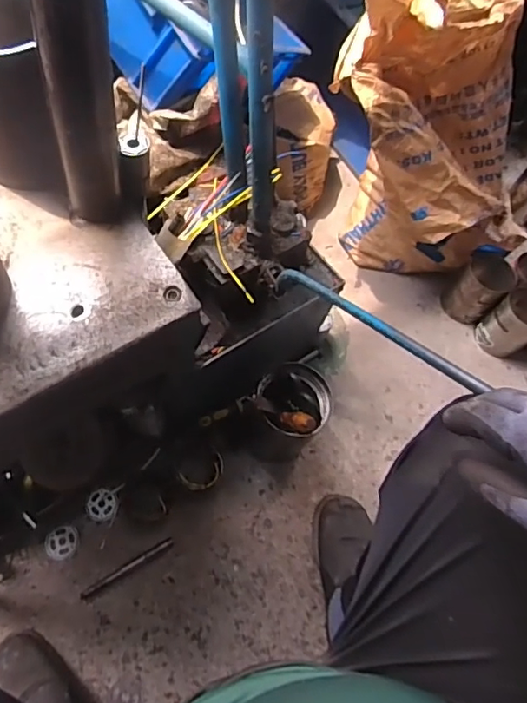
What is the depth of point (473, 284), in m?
1.035
